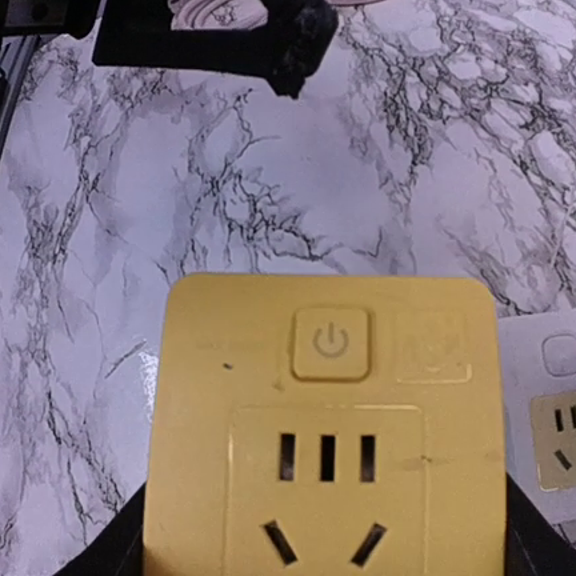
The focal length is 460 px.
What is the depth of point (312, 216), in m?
0.237
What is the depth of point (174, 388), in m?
0.072
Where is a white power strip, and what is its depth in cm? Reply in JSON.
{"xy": [555, 423], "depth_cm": 13.6}
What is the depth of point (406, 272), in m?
0.210
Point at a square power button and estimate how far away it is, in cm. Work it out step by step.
Pixel: (331, 335)
Endpoints: (295, 343), (368, 343)
Span in the image = 368 − 295 = 73 px
True span ≈ 1.2 cm
Distance from the camera = focal length × true span / span in the image = 460 × 1.2 / 73 = 7.6 cm
